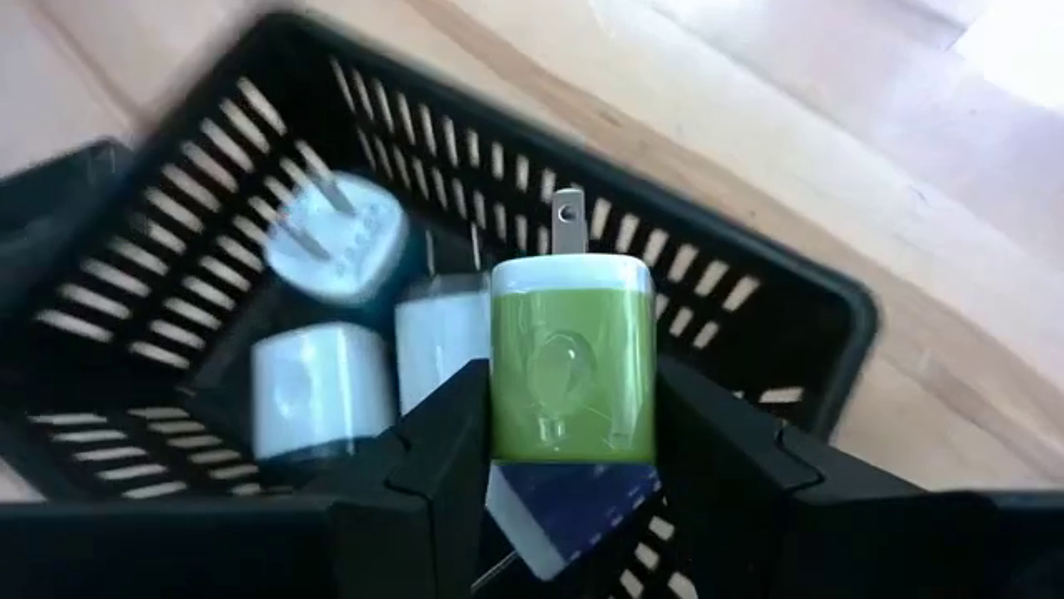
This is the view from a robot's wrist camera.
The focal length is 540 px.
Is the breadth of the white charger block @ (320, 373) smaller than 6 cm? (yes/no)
yes
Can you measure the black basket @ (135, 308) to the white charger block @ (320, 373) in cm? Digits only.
5.5
